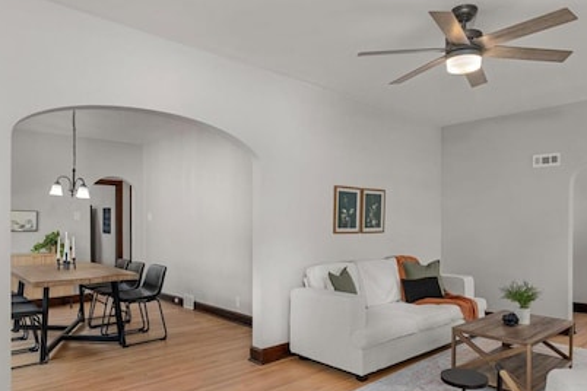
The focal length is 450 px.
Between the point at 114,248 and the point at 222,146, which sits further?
the point at 114,248

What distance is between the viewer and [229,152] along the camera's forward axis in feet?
21.1

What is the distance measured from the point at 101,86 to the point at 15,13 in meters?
0.63

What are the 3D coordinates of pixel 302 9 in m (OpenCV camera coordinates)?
(0.08, -1.30, 3.24)

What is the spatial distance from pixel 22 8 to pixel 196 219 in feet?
14.0

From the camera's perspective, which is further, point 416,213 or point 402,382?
point 416,213

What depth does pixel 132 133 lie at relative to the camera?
7.68 m

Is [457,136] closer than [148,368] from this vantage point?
No

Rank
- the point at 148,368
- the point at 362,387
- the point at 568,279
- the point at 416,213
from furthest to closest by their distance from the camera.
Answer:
1. the point at 416,213
2. the point at 568,279
3. the point at 148,368
4. the point at 362,387

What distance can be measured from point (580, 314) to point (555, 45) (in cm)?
462

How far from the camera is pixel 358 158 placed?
5.48 m

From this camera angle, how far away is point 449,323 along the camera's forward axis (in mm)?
4544

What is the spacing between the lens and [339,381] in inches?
150

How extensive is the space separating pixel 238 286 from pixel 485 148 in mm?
3985

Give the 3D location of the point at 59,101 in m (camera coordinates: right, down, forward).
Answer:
(-1.60, -0.64, 3.30)

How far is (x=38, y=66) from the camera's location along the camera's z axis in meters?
3.23

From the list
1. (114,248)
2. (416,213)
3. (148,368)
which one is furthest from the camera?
(114,248)

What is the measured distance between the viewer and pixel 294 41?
382 cm

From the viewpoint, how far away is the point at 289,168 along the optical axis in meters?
4.72

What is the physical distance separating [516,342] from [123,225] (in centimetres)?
856

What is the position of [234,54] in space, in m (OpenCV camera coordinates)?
(-0.51, -1.25, 4.16)

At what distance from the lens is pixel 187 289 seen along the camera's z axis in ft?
23.7

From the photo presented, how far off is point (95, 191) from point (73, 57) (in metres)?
6.56
